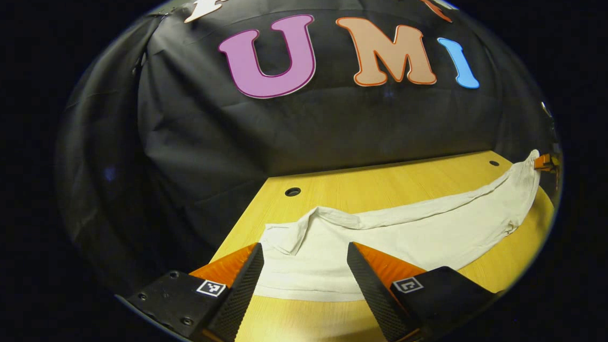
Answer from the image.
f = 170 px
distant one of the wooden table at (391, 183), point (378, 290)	The wooden table at (391, 183).
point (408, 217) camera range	0.292 m.
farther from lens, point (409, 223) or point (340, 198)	Point (340, 198).
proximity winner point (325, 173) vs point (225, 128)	Point (225, 128).
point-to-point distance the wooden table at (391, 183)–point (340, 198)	0.166 m.
